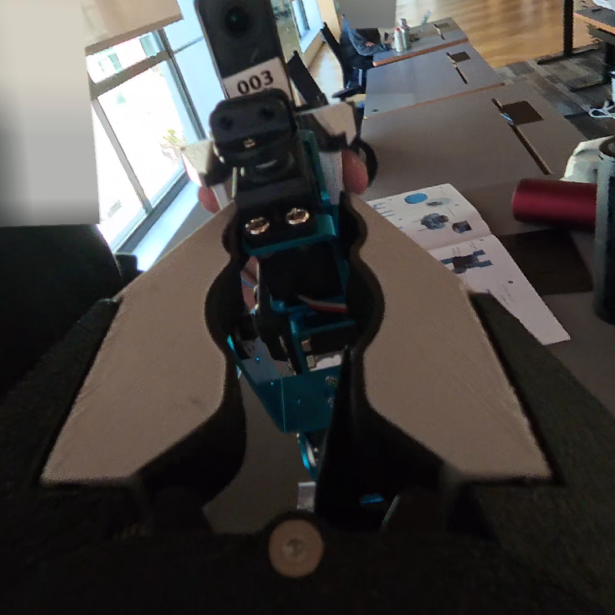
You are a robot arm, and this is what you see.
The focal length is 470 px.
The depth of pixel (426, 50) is 3.46 meters.
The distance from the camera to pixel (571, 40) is 4.23 meters.
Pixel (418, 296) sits 0.09 meters from the camera.
